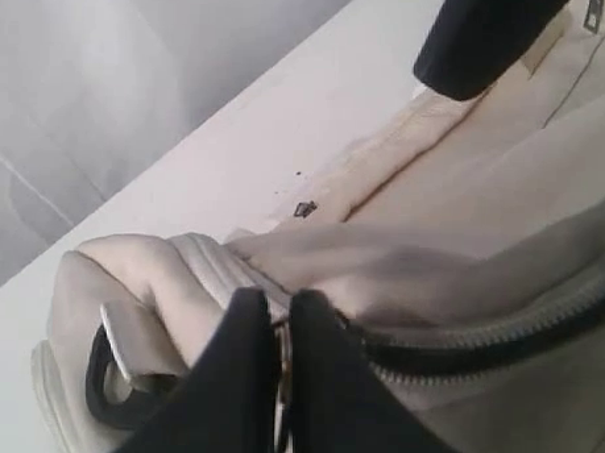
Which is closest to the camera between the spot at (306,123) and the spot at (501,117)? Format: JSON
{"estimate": "spot at (501,117)"}

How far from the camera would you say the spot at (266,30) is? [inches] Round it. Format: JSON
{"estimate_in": 33}

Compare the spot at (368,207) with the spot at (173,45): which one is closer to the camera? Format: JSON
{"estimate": "spot at (368,207)"}

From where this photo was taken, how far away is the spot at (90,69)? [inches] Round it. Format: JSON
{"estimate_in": 28}

